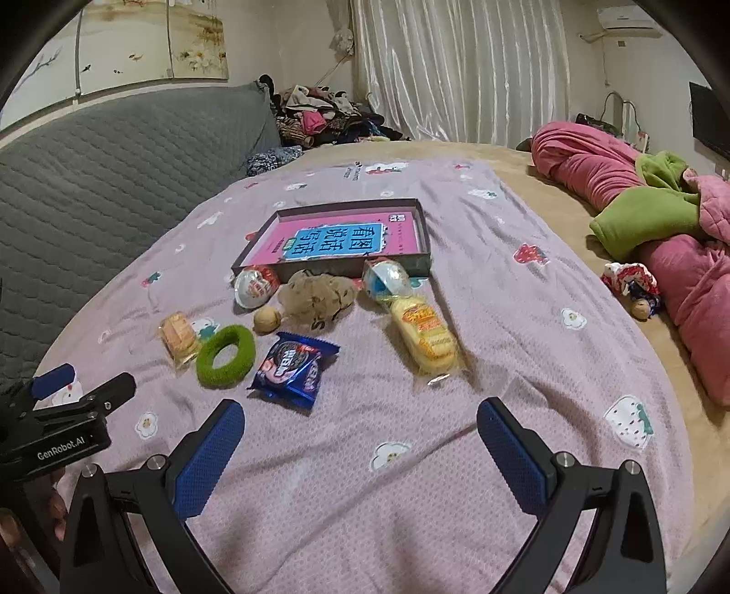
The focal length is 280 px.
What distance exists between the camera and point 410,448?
19.7cm

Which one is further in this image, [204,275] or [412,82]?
[412,82]

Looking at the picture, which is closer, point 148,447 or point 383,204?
point 148,447

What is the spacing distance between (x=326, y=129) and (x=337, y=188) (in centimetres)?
133.7

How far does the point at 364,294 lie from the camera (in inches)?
13.73

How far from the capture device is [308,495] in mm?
174

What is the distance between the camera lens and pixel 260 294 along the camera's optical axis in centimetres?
35.5

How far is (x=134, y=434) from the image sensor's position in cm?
21.2

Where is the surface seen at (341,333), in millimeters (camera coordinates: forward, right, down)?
(299, -23, 15)

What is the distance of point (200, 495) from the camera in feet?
0.210

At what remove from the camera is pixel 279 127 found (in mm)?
1532

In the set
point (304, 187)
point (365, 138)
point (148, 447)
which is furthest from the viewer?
point (365, 138)

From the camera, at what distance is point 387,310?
31.7cm

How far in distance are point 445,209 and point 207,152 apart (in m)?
1.045

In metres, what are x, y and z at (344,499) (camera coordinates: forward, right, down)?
(0.171, -0.013, 0.129)

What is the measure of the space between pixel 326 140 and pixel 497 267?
1788 millimetres

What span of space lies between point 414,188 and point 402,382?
54.3cm

